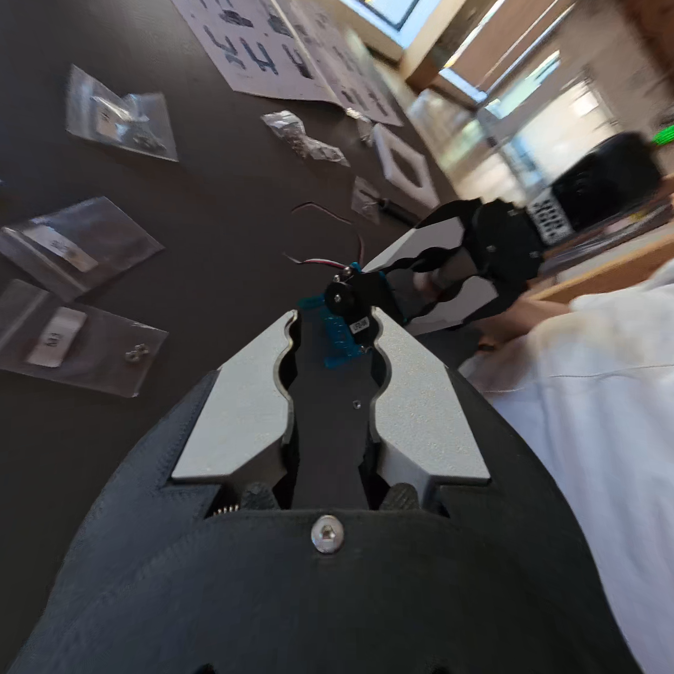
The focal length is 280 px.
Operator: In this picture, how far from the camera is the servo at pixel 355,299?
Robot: 175 mm
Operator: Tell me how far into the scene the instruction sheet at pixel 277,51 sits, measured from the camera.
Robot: 354 mm
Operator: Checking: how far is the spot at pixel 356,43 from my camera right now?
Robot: 606 mm
